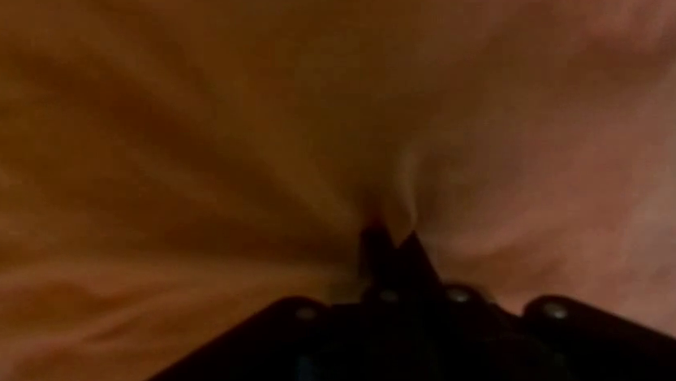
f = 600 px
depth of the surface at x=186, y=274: 15.9 centimetres
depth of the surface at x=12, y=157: 14.7 centimetres
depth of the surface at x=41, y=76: 14.4 centimetres
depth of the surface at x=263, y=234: 16.3 centimetres
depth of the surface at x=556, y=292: 18.4 centimetres
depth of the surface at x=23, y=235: 14.9 centimetres
